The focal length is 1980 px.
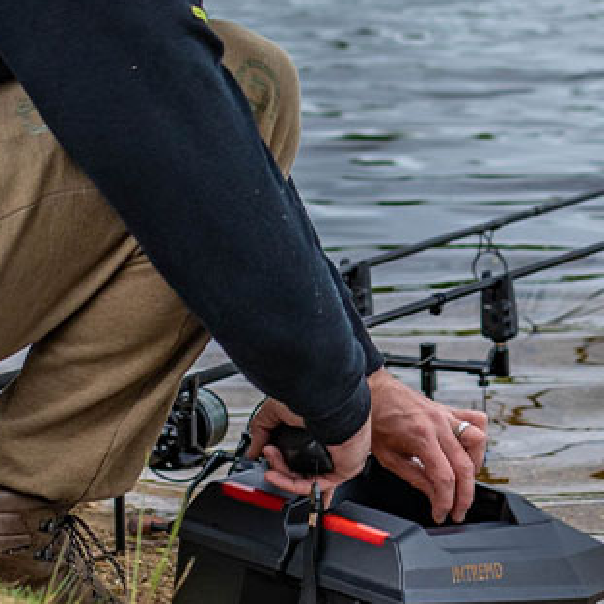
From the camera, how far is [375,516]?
9.05ft

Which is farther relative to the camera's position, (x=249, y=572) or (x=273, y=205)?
(x=249, y=572)

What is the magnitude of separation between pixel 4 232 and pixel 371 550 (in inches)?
26.2

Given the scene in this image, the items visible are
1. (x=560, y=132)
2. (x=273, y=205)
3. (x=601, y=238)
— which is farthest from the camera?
(x=560, y=132)

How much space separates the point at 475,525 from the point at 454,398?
2.24 metres

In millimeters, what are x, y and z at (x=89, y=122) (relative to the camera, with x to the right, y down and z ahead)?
(-247, -210, 2319)

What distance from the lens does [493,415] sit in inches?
190

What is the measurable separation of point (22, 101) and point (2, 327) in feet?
0.98

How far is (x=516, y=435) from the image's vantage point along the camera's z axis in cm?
466

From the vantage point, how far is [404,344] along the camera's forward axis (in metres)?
5.53

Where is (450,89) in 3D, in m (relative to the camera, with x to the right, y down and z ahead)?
(0.70, -1.00, 9.32)

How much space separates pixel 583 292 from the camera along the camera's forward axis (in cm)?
605

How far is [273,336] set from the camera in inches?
94.9

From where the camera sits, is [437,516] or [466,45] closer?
[437,516]

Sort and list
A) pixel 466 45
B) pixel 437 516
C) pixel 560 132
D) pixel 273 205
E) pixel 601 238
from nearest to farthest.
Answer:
pixel 273 205, pixel 437 516, pixel 601 238, pixel 560 132, pixel 466 45

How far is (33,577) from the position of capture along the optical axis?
107 inches

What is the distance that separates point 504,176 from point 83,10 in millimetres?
5428

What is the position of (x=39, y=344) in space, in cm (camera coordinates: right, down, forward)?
(-35, 6, 267)

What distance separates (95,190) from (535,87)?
7072mm

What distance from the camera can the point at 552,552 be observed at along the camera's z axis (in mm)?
2807

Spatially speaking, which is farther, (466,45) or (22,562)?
(466,45)

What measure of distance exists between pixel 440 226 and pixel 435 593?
13.9 ft

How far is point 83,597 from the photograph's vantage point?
8.83 feet
